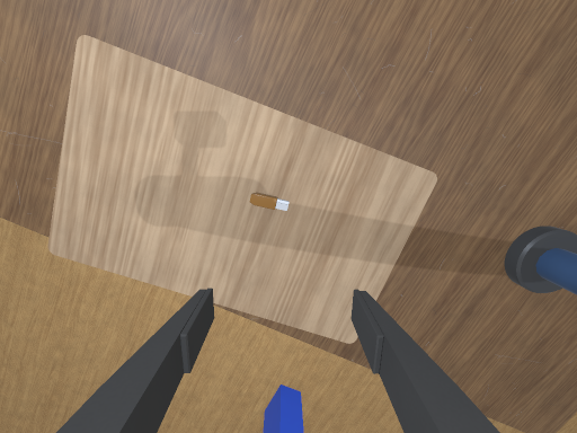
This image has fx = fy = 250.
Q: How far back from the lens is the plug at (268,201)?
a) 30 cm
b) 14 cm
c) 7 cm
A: a) 30 cm
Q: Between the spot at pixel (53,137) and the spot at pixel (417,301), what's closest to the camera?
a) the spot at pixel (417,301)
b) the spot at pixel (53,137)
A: b) the spot at pixel (53,137)
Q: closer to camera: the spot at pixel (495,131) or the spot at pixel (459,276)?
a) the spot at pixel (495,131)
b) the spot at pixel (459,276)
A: a) the spot at pixel (495,131)
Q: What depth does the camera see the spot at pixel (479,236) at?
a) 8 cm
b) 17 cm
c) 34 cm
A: c) 34 cm
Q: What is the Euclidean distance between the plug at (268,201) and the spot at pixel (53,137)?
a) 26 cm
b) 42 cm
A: a) 26 cm
